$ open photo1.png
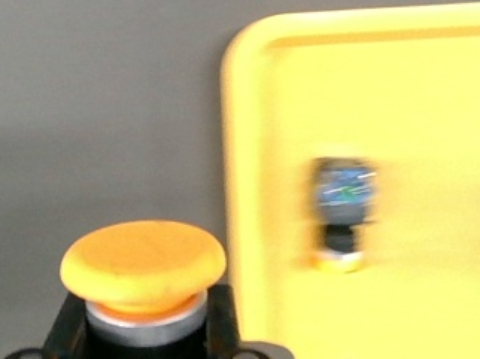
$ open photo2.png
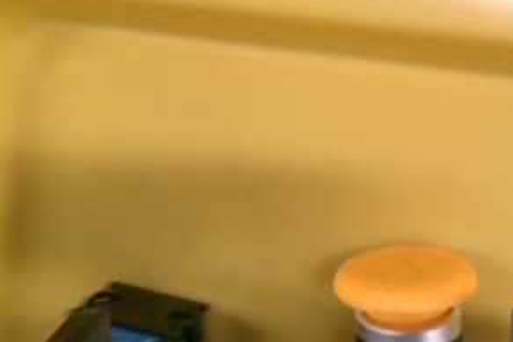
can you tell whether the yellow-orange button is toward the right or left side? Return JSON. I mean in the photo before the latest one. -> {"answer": "left"}
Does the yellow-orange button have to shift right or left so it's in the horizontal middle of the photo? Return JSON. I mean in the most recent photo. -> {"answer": "left"}
